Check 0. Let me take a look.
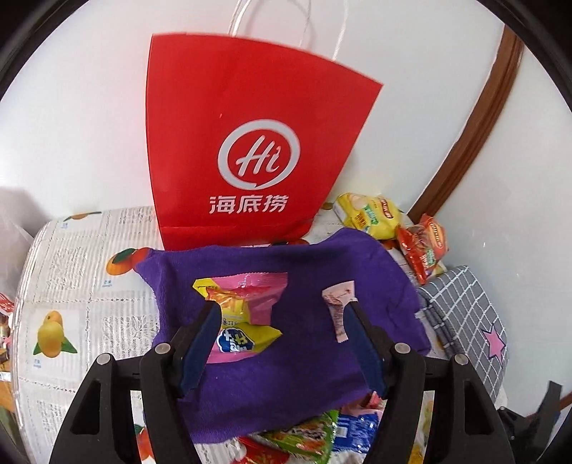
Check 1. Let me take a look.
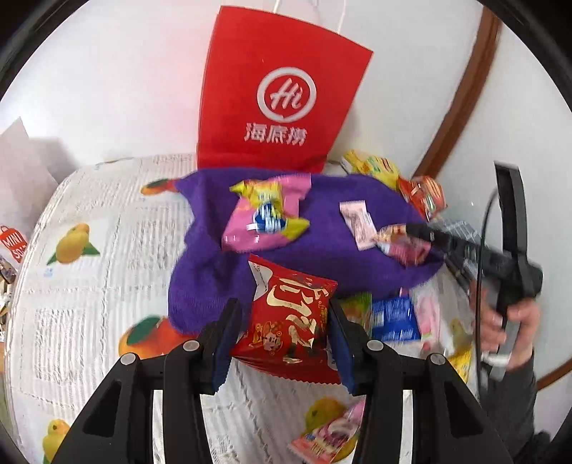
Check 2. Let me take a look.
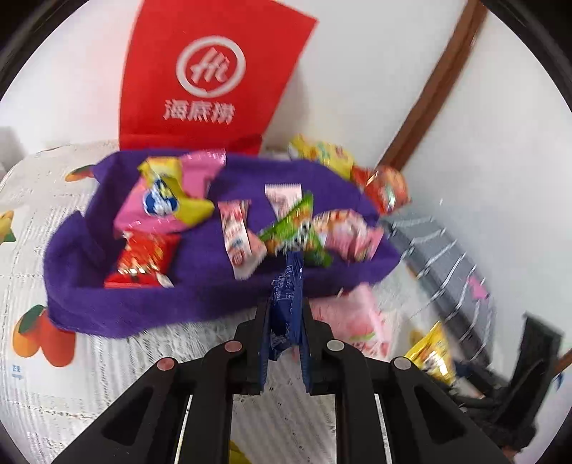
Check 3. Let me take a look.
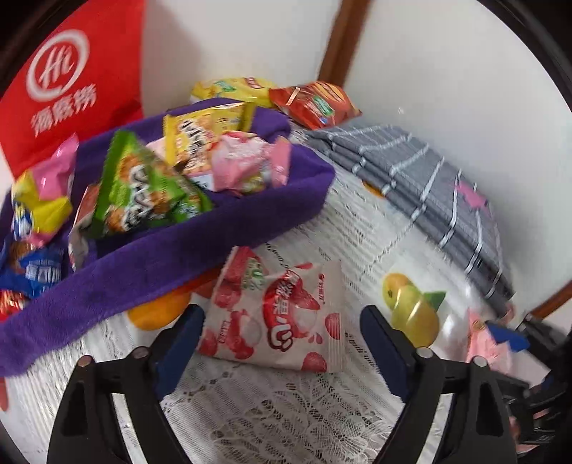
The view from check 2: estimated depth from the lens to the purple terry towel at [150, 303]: 11.9cm
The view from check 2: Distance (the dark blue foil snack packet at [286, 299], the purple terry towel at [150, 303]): 8.7cm
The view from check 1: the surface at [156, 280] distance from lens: 19.3cm
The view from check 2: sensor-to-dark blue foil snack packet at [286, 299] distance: 10.6cm
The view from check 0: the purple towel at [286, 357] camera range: 23.1cm
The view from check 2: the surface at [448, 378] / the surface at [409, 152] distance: 64.7cm
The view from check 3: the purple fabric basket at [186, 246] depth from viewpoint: 11.2cm
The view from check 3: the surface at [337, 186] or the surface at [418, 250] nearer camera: The surface at [418, 250]
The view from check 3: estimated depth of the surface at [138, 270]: 9.7cm
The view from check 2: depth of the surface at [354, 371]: 6.1cm
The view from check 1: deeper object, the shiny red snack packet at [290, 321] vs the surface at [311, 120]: The surface at [311, 120]
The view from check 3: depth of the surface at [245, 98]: 28.8cm
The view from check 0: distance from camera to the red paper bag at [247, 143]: 18.7cm
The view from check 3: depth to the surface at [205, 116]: 15.6cm
